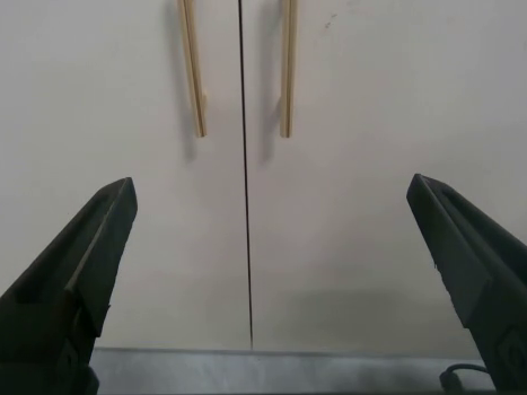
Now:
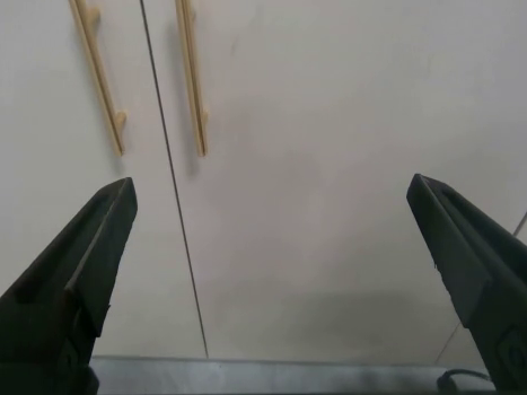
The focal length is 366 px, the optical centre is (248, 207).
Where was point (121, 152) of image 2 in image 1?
[202, 134]
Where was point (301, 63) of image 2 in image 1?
[395, 42]
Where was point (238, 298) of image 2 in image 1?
[290, 288]
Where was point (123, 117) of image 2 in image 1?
[204, 99]
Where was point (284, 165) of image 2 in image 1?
[360, 148]
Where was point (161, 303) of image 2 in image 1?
[210, 294]
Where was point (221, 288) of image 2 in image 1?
[274, 278]
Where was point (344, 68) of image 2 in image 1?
[437, 47]
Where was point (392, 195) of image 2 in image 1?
[461, 179]
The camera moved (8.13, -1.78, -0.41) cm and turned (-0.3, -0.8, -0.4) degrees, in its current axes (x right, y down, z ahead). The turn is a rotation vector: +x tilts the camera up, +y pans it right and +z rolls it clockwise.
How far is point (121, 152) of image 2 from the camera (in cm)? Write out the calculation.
Match in image 1: (202, 134)
Lens distortion: small
With the camera's turn undone = (202, 134) rotated by (0.3, 0.8, 0.4) degrees = (208, 132)
Shift in x = 208 - 121 = 87 px
Pixels from centre = 208 - 248 = -40 px
Depth = (focal length · move right - pixels from centre · move ahead) / shift = (366 · 8.13 - (-40) · (-0.41)) / 87 = (2975.58 - 16.4) / 87 = 2959.18 / 87 = 34.0 cm
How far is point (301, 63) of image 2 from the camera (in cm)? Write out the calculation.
Match in image 1: (395, 42)
Lens distortion: small
With the camera's turn undone = (395, 42) rotated by (0.3, 0.8, 0.4) degrees = (402, 40)
Shift in x = 402 - 301 = 101 px
Pixels from centre = 402 - 248 = 154 px
Depth = (focal length · move right - pixels from centre · move ahead) / shift = (366 · 8.13 - 154 · (-0.41)) / 101 = (2975.58 - (-63.14)) / 101 = 3038.72 / 101 = 30.1 cm
